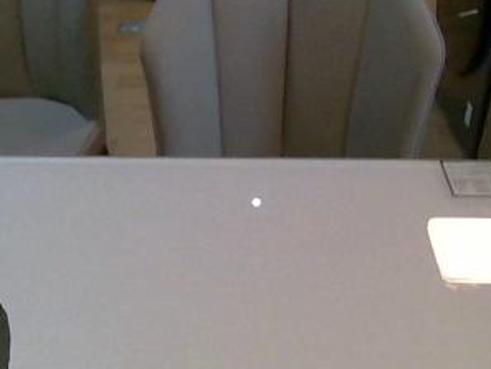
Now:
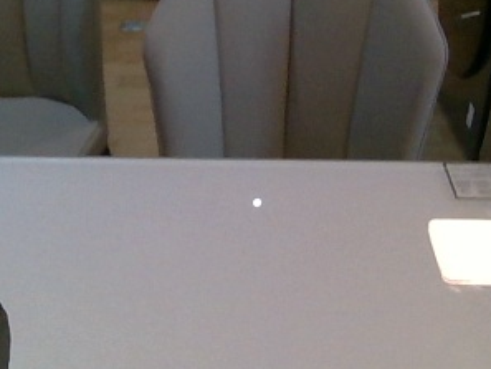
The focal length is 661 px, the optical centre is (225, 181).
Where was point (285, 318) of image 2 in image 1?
[282, 316]
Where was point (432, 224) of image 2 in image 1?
[431, 222]
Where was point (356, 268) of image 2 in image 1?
[353, 267]
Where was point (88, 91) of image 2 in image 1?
[86, 91]
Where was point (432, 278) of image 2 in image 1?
[431, 277]
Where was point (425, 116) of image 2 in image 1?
[423, 115]
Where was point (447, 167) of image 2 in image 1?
[444, 165]
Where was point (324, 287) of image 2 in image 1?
[322, 285]
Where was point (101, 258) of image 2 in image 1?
[99, 258]
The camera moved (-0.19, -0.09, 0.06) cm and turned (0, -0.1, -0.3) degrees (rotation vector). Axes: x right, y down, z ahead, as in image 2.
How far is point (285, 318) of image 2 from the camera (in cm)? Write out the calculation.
Same point in image 1: (282, 316)
Lens distortion: small
Without the rotation = (282, 316) rotated by (0, 0.1, 0.3) degrees = (282, 316)
Shift in x = 282 − 285 = -3 px, too small to triangulate
Depth ≈ 58.8 cm
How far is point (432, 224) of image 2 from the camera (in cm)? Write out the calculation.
Same point in image 1: (431, 222)
Lens distortion: small
Without the rotation = (431, 222) rotated by (0, 0.1, 0.3) degrees = (432, 223)
Shift in y = 223 − 224 = -1 px, too small to triangulate
Depth ≈ 70.0 cm
